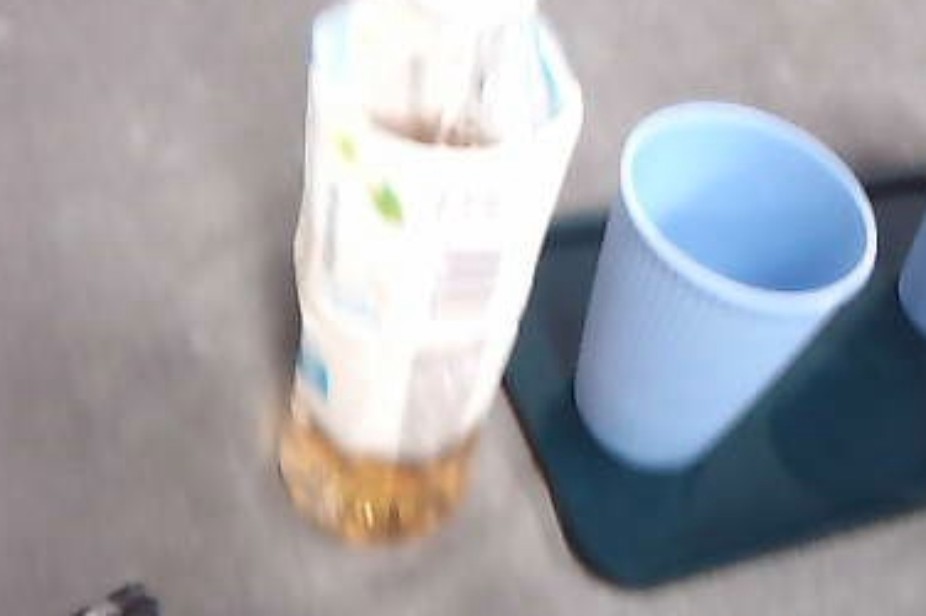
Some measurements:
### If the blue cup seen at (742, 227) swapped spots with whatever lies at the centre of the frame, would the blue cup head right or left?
left

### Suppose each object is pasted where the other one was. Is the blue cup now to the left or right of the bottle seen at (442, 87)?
left

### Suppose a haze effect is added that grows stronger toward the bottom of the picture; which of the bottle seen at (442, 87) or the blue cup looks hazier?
the blue cup

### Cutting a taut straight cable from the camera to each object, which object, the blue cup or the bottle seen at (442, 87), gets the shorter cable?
the bottle

